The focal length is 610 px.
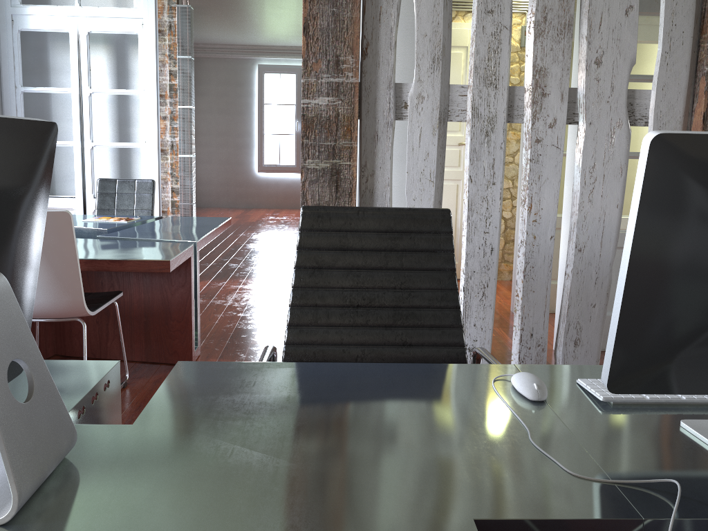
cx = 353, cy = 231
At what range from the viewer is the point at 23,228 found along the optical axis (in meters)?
0.87

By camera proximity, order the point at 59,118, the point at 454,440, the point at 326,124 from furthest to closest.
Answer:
the point at 59,118
the point at 326,124
the point at 454,440

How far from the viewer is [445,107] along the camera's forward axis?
1.99m

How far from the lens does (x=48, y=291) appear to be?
248 cm

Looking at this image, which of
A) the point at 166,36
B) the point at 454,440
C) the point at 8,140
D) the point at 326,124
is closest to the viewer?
the point at 8,140

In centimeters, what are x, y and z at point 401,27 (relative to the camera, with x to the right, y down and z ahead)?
(17, -73, 219)

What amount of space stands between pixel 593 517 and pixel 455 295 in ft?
3.04

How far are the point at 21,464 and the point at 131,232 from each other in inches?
119

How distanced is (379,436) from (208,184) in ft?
36.4

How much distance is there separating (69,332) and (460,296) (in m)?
2.35

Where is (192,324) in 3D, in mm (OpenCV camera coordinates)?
(-863, 499, 3273)

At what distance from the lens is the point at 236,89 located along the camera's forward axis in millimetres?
11418

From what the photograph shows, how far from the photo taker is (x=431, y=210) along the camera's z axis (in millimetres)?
1687

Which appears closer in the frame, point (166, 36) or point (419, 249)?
point (419, 249)

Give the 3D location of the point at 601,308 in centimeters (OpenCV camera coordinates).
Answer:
(84, 26, 209)

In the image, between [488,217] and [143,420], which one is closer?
[143,420]

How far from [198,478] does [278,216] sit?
31.6 ft

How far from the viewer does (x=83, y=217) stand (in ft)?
14.1

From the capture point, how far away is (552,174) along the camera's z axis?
2.01 m

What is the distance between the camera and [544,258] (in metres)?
2.05

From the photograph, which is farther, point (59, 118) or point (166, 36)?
point (59, 118)

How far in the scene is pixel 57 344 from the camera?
11.2 ft

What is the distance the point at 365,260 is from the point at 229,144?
10299mm
